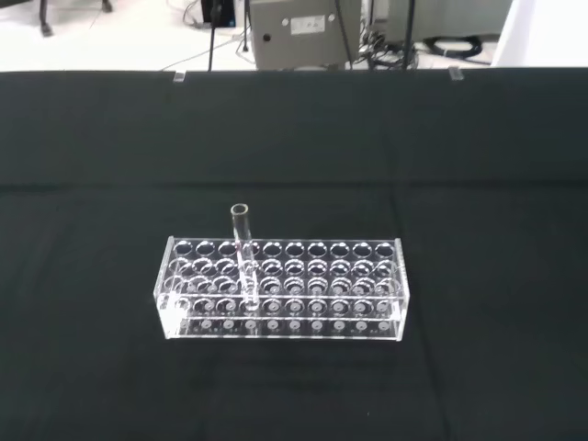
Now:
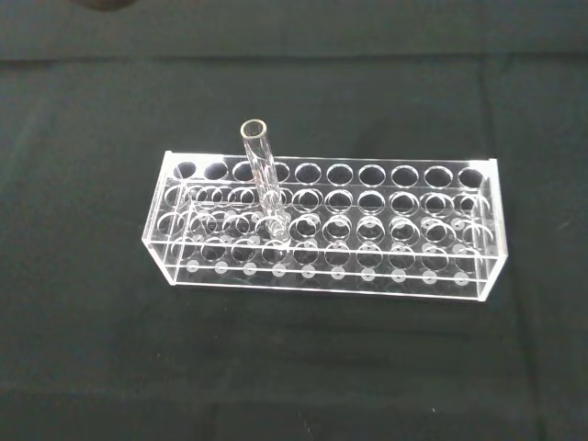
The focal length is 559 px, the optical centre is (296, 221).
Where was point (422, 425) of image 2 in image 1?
[359, 425]
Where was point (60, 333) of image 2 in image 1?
[79, 375]
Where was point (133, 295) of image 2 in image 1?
[138, 345]
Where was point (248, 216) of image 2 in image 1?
[229, 278]
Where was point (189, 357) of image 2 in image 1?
[183, 387]
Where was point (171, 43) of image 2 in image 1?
[165, 173]
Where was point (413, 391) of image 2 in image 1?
[352, 403]
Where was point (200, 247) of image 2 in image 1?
[193, 302]
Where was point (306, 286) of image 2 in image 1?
[271, 334]
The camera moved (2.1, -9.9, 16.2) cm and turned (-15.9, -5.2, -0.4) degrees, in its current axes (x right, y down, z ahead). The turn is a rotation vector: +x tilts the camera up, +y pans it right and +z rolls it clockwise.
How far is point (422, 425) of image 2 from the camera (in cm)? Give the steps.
Match in image 1: (359, 425)
Lens distortion: small
With the camera's turn undone = (359, 425) rotated by (15.9, 5.2, 0.4) degrees = (405, 264)
Parallax in y = 264 - 425 = -161 px
Pixels from centre = 264 - 221 = 43 px
Depth = (focal length × move down - pixels from centre × move ahead) / parallax = (559 × (-9.9) - 43 × 16.2) / (-161) = (-5534.1 - 696.6) / (-161) = -6230.7 / (-161) = 38.7 cm
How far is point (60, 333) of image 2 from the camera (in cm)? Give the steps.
Match in image 1: (79, 375)
Lens distortion: small
With the camera's turn undone = (79, 375) rotated by (15.9, 5.2, 0.4) degrees = (142, 213)
Parallax in y = 213 - 333 = -120 px
Pixels from centre = 213 - 221 = -8 px
Depth = (focal length × move down - pixels from centre × move ahead) / parallax = (559 × (-9.9) - (-8) × 16.2) / (-120) = (-5534.1 - (-129.6)) / (-120) = -5404.5 / (-120) = 45.0 cm
